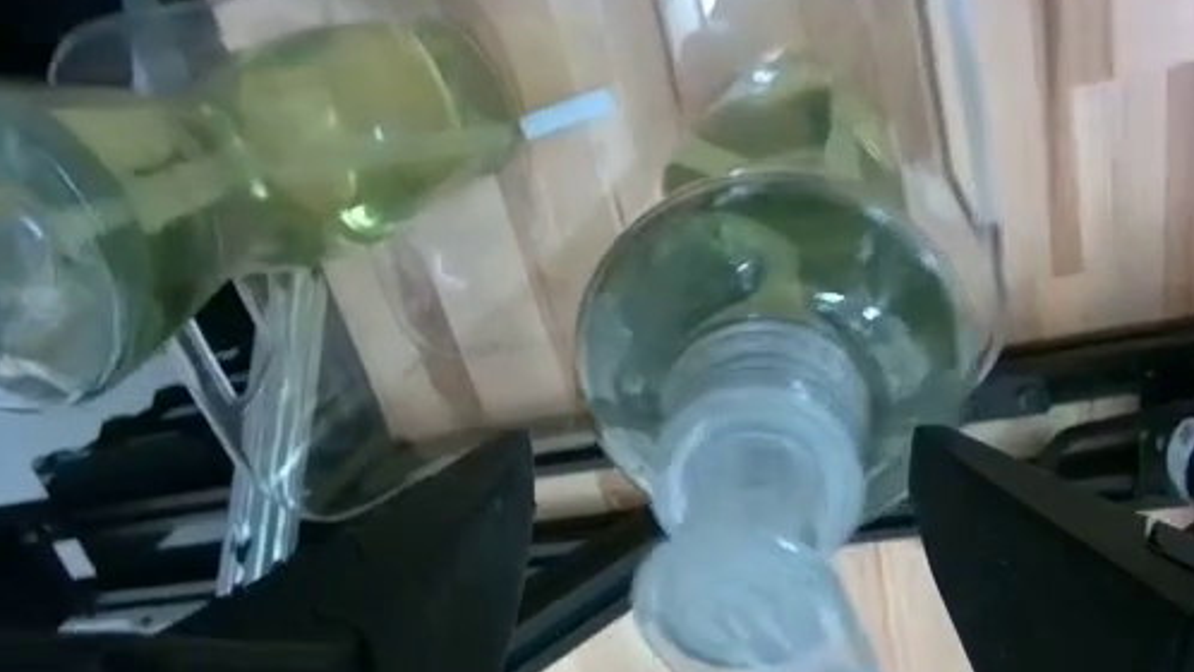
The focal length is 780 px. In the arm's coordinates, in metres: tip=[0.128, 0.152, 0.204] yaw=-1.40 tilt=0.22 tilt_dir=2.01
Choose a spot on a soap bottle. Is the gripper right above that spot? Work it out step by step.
Soap bottle: pixel (770, 330)
Going straight down, the gripper lands at: (742, 468)
Error right in the picture ~ 0.001 m
Error up in the picture ~ 0.012 m
Picture right, in the arm's axes = (cos(yaw), sin(yaw)) = (cos(-1.40), sin(-1.40)) = (0.170, -0.985)
Picture up, in the arm's axes = (-sin(yaw), cos(yaw)) = (0.985, 0.170)
Move = error right * picture right + error up * picture up = 0.001 * (0.170, -0.985) + 0.012 * (0.985, 0.170) = (0.012, 0.001) m
New position = tip + move = (0.128, 0.152) + (0.012, 0.001) = (0.140, 0.153) m
Distance to move = sqrt(0.012**2 + 0.001**2) = 0.012 m
Lined up (within 0.02 m)? 0.012 < 0.02, so yes
